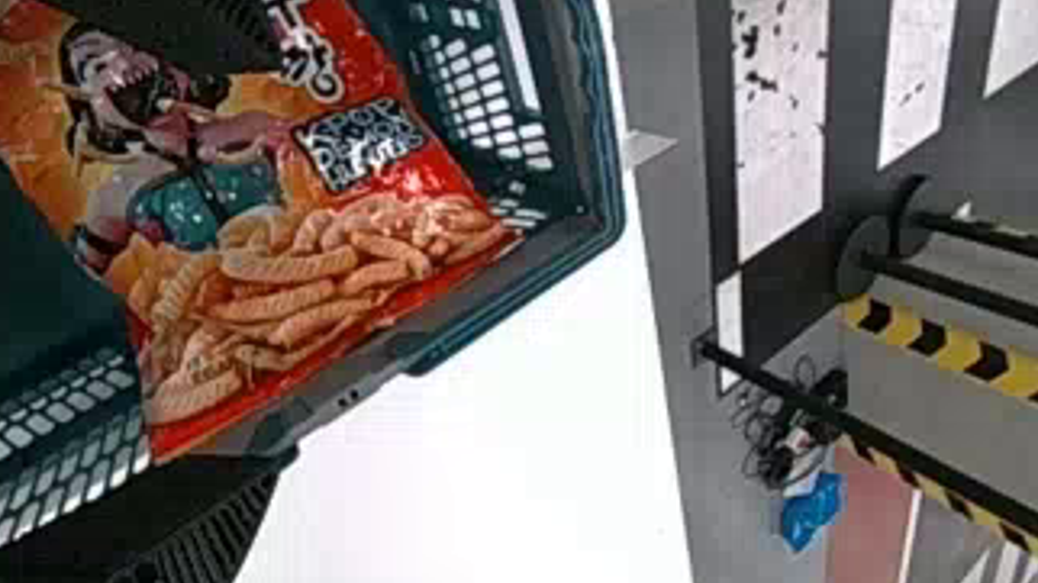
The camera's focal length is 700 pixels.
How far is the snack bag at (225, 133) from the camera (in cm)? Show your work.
True size: about 14.8 cm
Edge pixels: (59, 232), (376, 45)
Apparent size = sqrt((376 - 59)^2 + (232 - 45)^2) = 368 px
Depth = focal length * true size / apparent size = 700 * 14.8 / 368 = 28.2 cm
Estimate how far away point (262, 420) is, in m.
0.274
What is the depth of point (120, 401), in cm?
32.1
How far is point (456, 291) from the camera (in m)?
0.315
